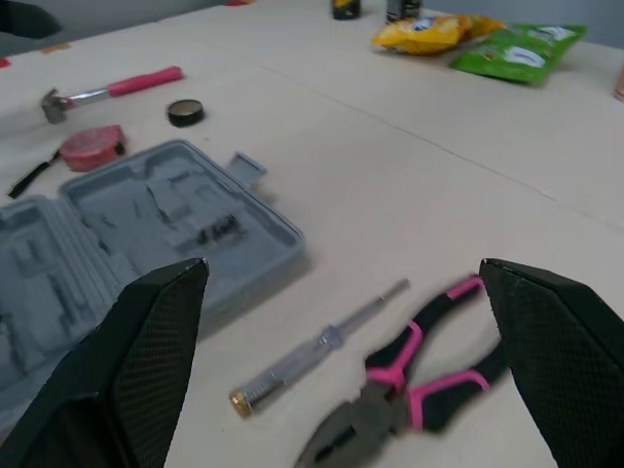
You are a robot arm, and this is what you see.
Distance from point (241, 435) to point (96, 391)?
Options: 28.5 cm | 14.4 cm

14.4 cm

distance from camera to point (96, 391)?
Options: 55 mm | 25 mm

55 mm

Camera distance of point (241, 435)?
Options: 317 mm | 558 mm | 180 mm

180 mm

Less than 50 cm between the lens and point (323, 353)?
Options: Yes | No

Yes

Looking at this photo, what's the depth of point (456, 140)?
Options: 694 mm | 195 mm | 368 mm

368 mm

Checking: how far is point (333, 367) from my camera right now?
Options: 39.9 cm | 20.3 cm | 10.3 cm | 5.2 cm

20.3 cm

